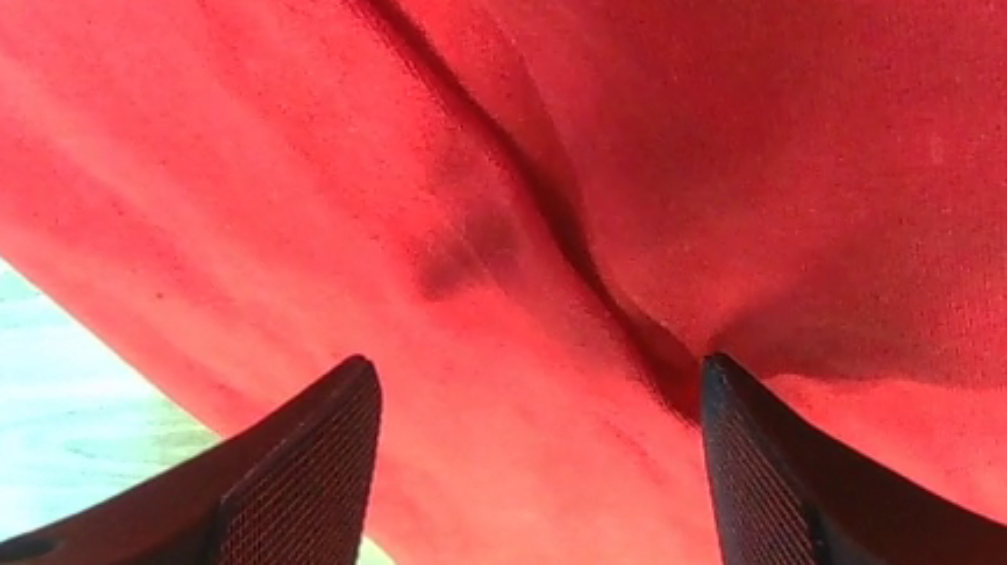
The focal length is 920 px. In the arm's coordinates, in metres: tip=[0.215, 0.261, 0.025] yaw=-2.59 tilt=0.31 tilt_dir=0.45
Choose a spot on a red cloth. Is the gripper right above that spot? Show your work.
Red cloth: pixel (531, 49)
Going straight down, the gripper lands at: (551, 337)
Offset right in the picture ~ -0.002 m
Offset up in the picture ~ 0.055 m
Picture right, in the arm's axes = (cos(yaw), sin(yaw)) = (cos(-2.59), sin(-2.59)) = (-0.852, -0.524)
Picture up, in the arm's axes = (-sin(yaw), cos(yaw)) = (0.524, -0.852)
Move = offset right * picture right + offset up * picture up = -0.002 * (-0.852, -0.524) + 0.055 * (0.524, -0.852) = (0.031, -0.046) m
New position = tip + move = (0.215, 0.261) + (0.031, -0.046) = (0.246, 0.215) m
Distance to move = sqrt(0.031**2 + (-0.046)**2) = 0.055 m
Lined up (within 0.02 m)? 0.055 >= 0.02, so no
